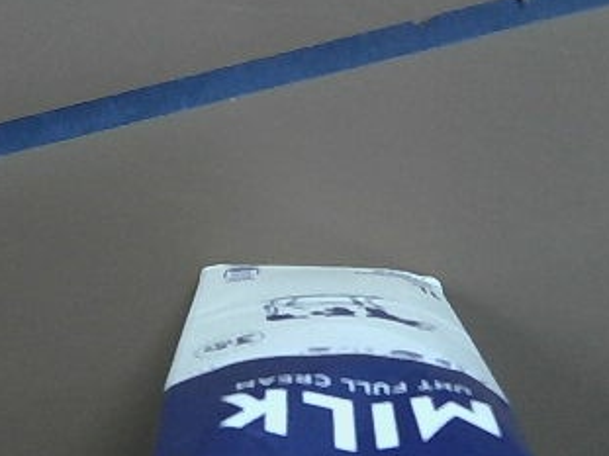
Measure how far pixel x=331, y=204 and pixel x=600, y=136 are from each other. Use cm. Format: JSON Answer: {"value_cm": 8.6}
Please compute the straight-line distance between pixel x=421, y=49 and pixel x=521, y=282. Use cm. Format: JSON Answer: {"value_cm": 8.0}
Which is the more distant of pixel x=600, y=136 and pixel x=470, y=355? Format: JSON Answer: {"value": "pixel x=600, y=136"}
